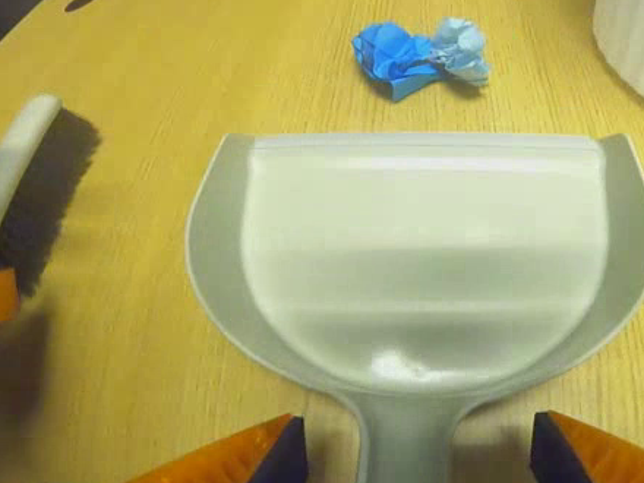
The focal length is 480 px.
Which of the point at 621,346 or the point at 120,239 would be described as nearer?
the point at 621,346

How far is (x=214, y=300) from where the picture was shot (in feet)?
0.634

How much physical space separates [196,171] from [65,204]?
105 millimetres

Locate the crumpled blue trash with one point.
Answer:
[419,56]

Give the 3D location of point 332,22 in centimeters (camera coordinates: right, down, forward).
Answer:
(0.1, -19.0, 32.6)

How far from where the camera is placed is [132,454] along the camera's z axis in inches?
7.74

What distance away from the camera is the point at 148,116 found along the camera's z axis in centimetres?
31.2

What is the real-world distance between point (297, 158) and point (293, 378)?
132 millimetres

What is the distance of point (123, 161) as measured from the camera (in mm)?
293

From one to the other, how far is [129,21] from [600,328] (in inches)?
19.51

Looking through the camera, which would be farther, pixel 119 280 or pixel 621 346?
pixel 119 280

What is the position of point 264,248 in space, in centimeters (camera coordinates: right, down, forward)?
(-2.9, 0.4, 22.9)

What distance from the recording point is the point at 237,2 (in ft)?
1.226

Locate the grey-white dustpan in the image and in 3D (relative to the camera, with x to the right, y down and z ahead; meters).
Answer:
(419, 259), at (0.044, 0.010, 0.211)

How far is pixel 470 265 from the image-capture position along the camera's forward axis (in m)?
0.204

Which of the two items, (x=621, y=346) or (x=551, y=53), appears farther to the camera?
(x=551, y=53)

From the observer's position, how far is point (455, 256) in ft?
0.679

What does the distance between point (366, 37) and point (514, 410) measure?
0.795 ft

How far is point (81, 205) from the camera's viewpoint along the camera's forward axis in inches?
11.11
